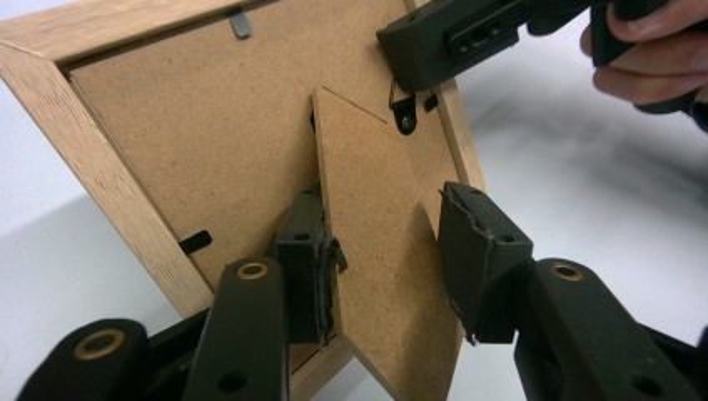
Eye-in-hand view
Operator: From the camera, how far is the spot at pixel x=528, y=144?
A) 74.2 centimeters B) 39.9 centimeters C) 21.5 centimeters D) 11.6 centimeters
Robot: C) 21.5 centimeters
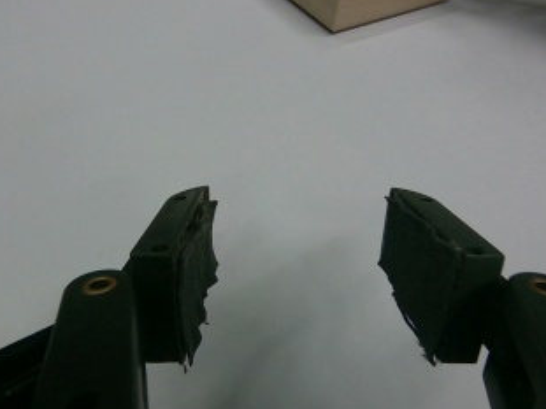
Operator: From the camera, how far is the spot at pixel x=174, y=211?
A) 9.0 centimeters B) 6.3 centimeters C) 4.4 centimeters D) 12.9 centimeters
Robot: A) 9.0 centimeters
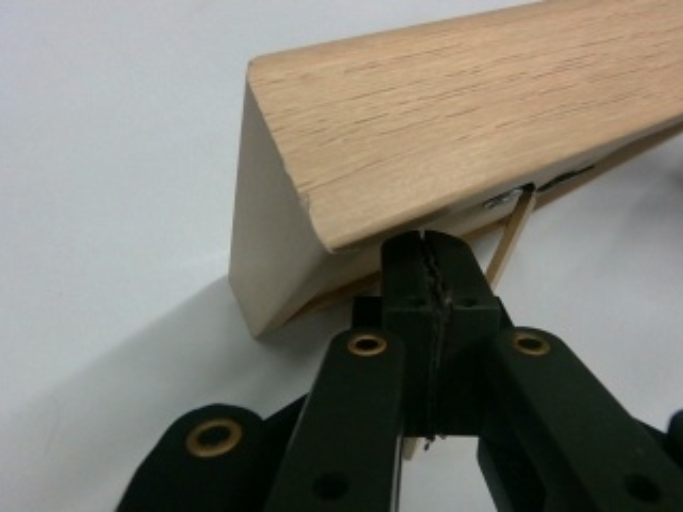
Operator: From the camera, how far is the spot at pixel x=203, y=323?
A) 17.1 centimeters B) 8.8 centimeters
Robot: A) 17.1 centimeters
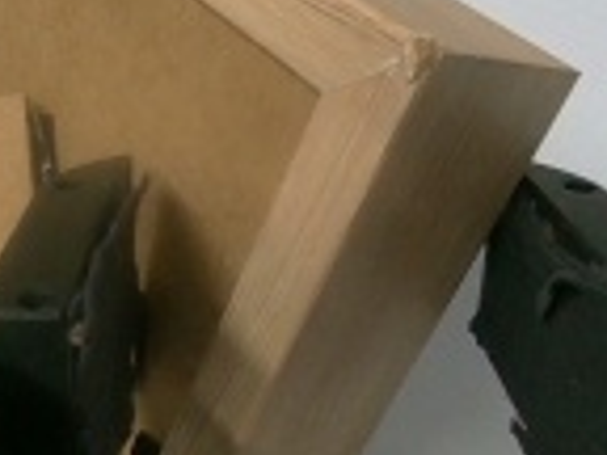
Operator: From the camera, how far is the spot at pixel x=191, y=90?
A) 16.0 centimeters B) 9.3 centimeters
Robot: B) 9.3 centimeters
